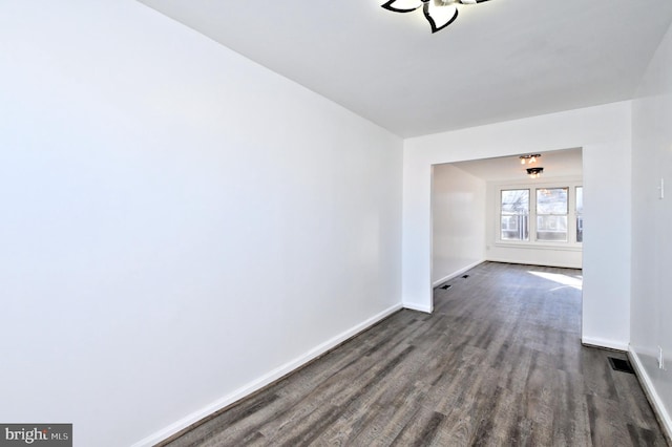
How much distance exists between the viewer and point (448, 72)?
7.64 feet

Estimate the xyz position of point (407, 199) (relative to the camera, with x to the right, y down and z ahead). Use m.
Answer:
(1.05, -0.35, 4.29)

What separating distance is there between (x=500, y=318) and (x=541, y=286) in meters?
2.49

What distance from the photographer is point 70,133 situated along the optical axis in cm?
140

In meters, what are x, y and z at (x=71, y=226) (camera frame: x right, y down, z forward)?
(-1.27, 0.01, 1.41)

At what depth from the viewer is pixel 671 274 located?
1761 millimetres

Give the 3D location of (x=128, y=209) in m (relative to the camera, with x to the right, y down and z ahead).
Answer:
(-1.12, -0.08, 1.58)

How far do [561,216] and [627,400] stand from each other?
7.11 meters

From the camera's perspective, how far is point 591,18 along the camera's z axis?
1681mm

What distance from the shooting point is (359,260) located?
3.39 m

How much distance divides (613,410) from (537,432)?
2.33 ft

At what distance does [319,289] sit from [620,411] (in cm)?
238

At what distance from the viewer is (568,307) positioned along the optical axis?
434cm

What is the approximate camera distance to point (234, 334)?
2.10 meters

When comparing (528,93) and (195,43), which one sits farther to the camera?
(528,93)

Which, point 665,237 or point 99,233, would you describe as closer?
point 99,233

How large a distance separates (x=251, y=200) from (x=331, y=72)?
4.02ft

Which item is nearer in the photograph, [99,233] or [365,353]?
[99,233]

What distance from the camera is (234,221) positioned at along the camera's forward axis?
6.87ft

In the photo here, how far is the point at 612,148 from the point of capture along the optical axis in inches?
117

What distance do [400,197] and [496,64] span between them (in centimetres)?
223

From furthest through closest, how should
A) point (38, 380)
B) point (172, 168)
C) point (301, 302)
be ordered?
point (301, 302)
point (172, 168)
point (38, 380)

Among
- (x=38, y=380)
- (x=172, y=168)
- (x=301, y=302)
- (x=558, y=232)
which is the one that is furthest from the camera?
(x=558, y=232)
